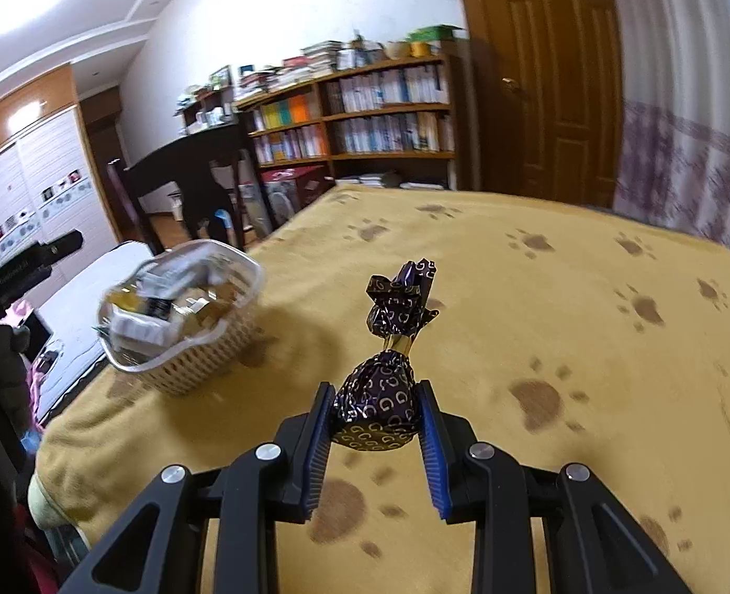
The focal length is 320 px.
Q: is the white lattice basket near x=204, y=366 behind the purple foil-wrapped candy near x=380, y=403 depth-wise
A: Yes
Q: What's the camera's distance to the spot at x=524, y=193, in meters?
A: 1.585 m
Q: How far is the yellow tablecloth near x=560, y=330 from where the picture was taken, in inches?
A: 9.8 in
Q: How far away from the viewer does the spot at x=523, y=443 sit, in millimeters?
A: 180 mm
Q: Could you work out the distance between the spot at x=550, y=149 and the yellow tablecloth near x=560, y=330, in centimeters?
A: 158.4 cm
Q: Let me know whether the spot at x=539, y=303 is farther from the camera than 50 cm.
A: No
